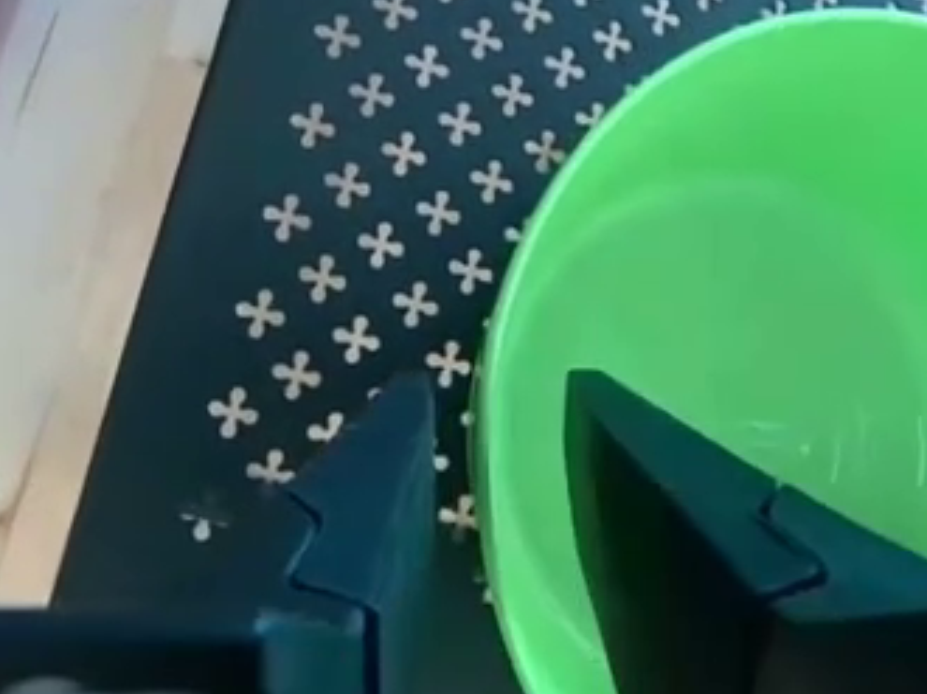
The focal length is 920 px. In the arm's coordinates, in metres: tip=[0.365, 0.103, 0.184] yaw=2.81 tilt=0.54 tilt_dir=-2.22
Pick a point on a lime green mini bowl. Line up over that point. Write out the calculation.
Lime green mini bowl: pixel (886, 352)
Going straight down, the gripper lands at: (449, 418)
Gap right in the image ≈ 0.078 m
Gap up in the image ≈ 0.012 m
Image right, in the arm's axes = (cos(yaw), sin(yaw)) = (cos(2.81), sin(2.81)) = (-0.946, 0.326)
Image up, in the arm's axes = (-sin(yaw), cos(yaw)) = (-0.326, -0.946)
Move = gap right × image right + gap up × image up = 0.078 × (-0.946, 0.326) + 0.012 × (-0.326, -0.946) = (-0.078, 0.014) m
Goal = tip + move = (0.365, 0.103) + (-0.078, 0.014) = (0.287, 0.117) m
Length of the move = √((-0.078)² + 0.014²) = 0.079 m
Lined up before moving (within 0.02 m)? 0.079 ≥ 0.02, so no
